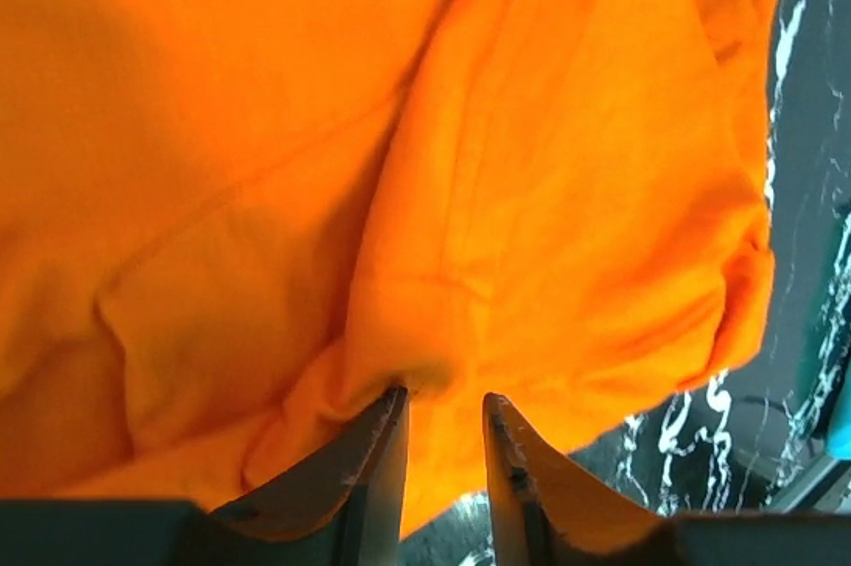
remaining end effector advance to the orange cloth seen at (268, 184)?
Answer: Around 1.9 cm to go.
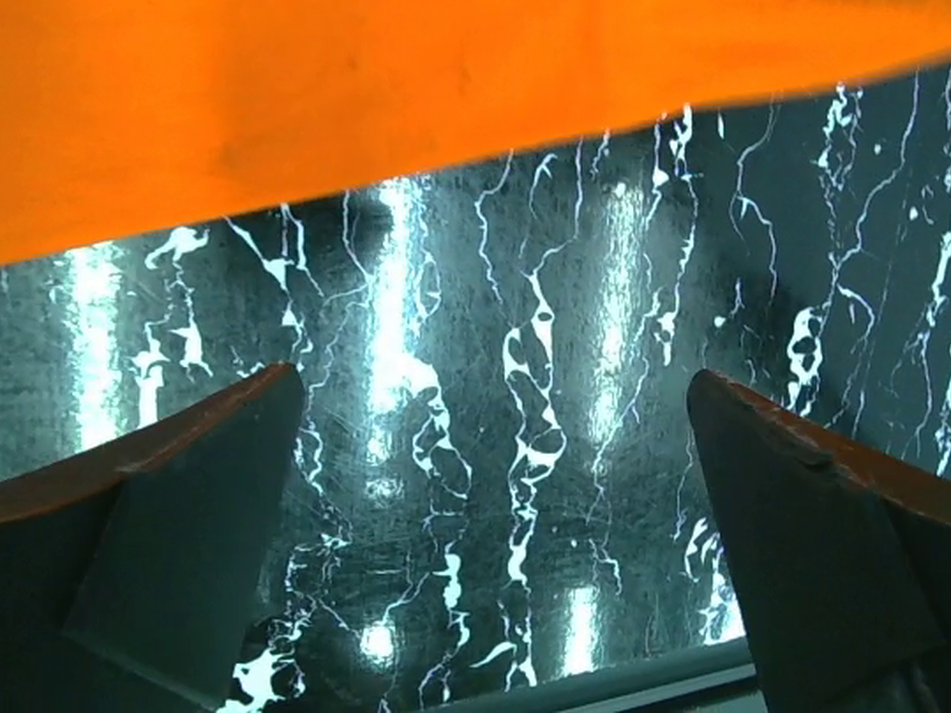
remaining end effector advance to the orange cloth seen at (173, 46)?
Answer: Around 13.1 cm to go.
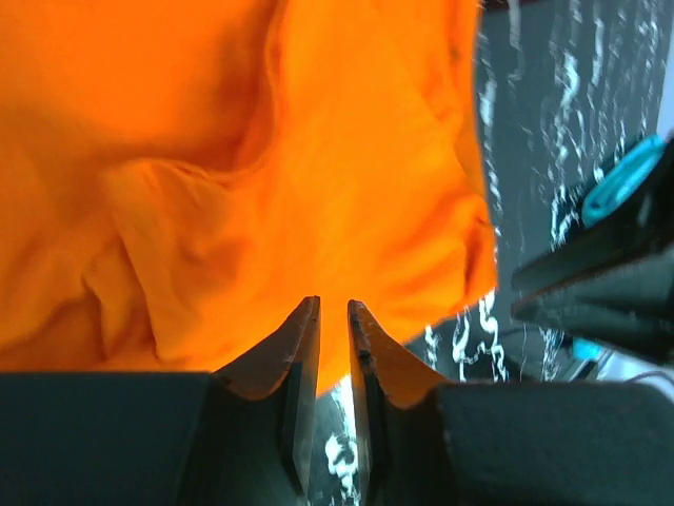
remaining end effector advance to the orange cloth seen at (317, 120)?
Answer: Around 7.5 cm to go.
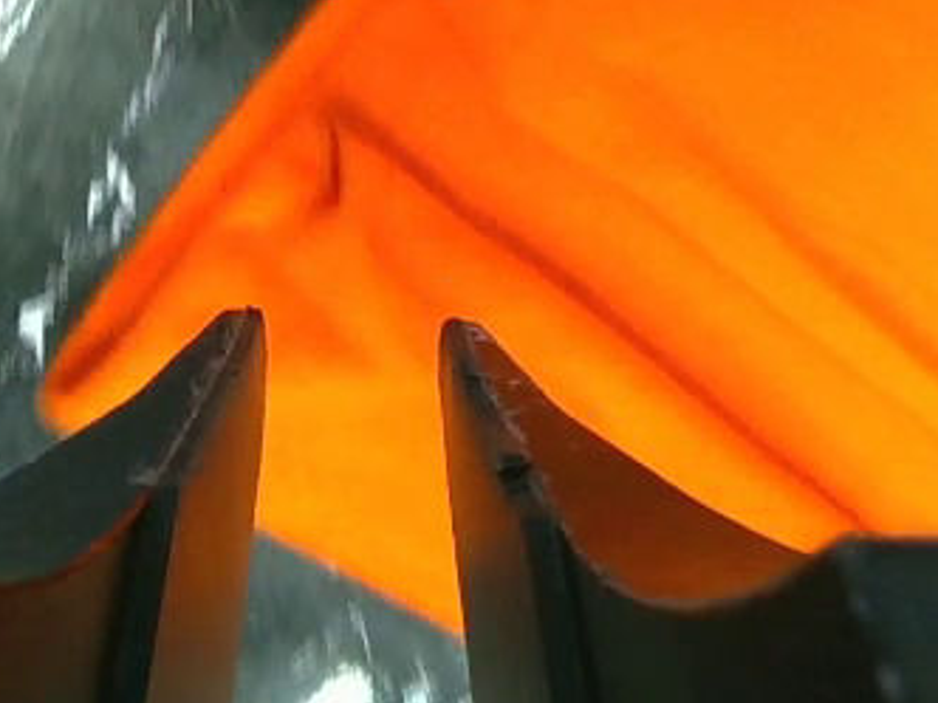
remaining end effector advance to the orange cloth seen at (798, 66)?
Answer: Around 6.6 cm to go.
